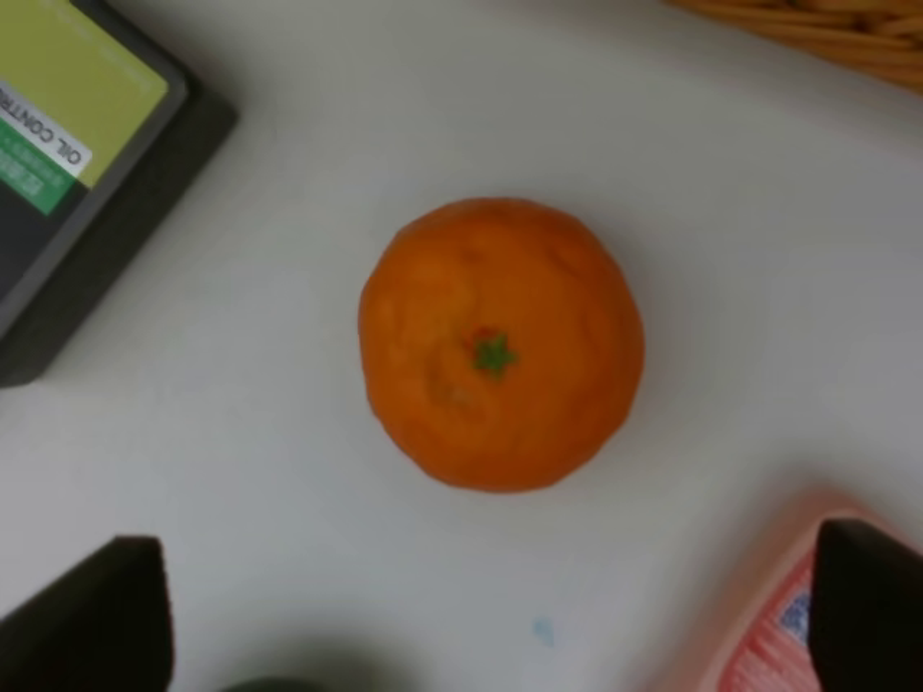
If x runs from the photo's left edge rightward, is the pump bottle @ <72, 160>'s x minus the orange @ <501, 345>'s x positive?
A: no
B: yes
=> A
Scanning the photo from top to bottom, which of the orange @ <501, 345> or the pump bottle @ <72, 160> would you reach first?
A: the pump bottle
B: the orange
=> A
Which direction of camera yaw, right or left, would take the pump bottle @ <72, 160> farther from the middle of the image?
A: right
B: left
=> A
